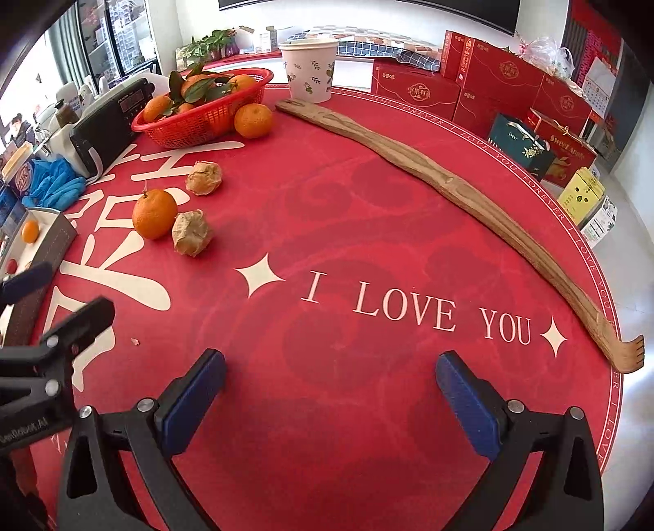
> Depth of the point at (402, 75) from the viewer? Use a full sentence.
The distance from the camera to the point at (402, 75) is 85.1 cm.
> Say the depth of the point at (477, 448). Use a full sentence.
The range from the camera to the point at (477, 448) is 6.1 cm.
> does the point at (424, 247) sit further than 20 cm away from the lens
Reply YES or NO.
NO
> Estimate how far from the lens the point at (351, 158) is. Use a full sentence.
The z-distance from the camera to the point at (351, 158) is 19.0 cm.
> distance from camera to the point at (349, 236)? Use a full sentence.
Looking through the camera, the point at (349, 236) is about 14.9 cm away.
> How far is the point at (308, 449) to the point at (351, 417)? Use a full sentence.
The actual distance between the point at (308, 449) and the point at (351, 417) is close to 2.5 cm.
